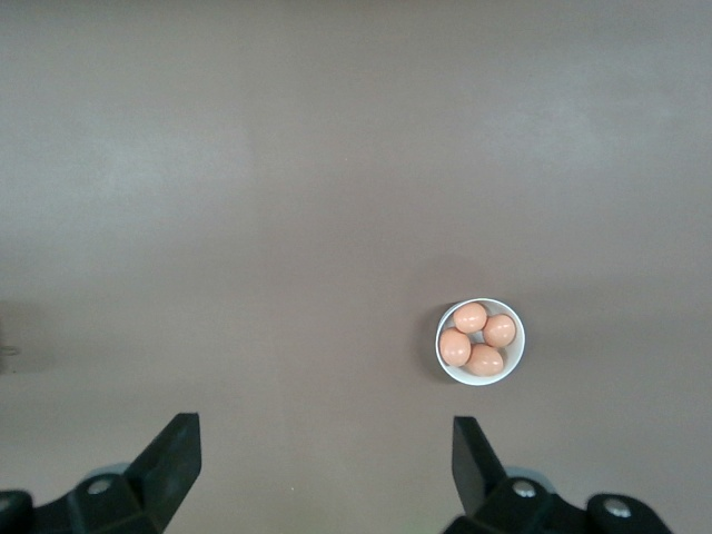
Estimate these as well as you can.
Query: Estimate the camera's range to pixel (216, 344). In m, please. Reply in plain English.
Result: It's 0.598 m away.
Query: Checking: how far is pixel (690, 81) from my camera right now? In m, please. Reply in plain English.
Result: Estimated at 0.567 m.
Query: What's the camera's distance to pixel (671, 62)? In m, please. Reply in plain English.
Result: 0.563 m.
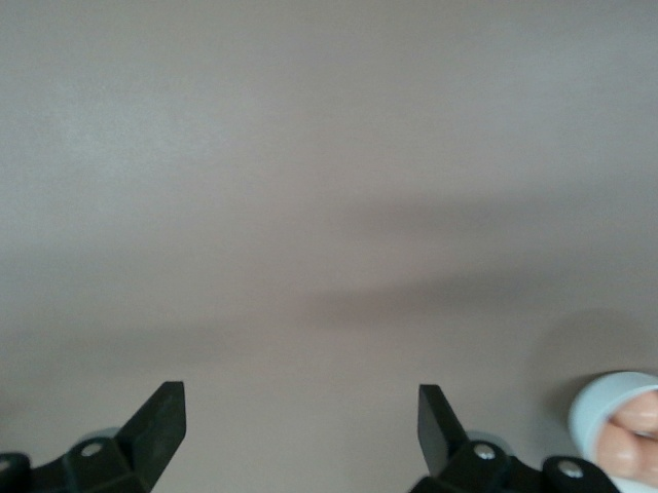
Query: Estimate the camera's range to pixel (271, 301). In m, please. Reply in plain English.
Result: It's 0.355 m away.
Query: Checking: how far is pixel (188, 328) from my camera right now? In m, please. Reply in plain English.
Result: Estimated at 0.358 m.
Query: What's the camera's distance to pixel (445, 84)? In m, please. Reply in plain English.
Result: 0.322 m.
